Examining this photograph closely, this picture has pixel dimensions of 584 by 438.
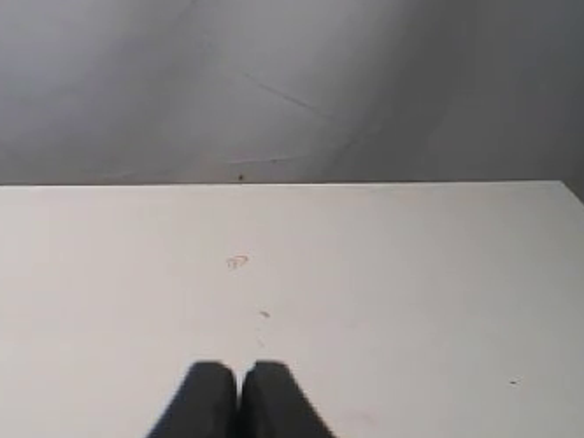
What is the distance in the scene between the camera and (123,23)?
930mm

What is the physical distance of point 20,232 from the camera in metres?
0.613

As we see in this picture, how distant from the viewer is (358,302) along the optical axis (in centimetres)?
55.1

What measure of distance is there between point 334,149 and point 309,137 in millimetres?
34

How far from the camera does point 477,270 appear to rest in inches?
23.60

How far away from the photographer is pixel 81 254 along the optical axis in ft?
1.923

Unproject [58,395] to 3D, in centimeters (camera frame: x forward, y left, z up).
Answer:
(44.7, 12.3, -9.3)

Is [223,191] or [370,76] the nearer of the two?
[223,191]

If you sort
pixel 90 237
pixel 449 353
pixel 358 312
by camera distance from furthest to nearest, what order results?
pixel 90 237
pixel 358 312
pixel 449 353

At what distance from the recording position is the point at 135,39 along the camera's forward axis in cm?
94.0

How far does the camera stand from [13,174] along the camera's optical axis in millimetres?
983

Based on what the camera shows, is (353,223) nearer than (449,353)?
No

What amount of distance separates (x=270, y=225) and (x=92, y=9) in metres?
0.408

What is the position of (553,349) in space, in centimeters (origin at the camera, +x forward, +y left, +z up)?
(51.9, -15.1, -7.6)

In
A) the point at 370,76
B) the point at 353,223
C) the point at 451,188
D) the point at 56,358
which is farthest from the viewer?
the point at 370,76

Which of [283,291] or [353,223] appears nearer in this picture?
[283,291]

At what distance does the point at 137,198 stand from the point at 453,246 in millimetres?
243

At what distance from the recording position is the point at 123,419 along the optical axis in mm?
432

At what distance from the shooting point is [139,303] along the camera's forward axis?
53.3 centimetres

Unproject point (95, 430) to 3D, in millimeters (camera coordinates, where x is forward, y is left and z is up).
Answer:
(424, 98, -105)

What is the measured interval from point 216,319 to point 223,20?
1.670 ft

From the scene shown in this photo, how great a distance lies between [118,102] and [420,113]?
349 millimetres

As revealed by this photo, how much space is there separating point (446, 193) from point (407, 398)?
0.935 ft
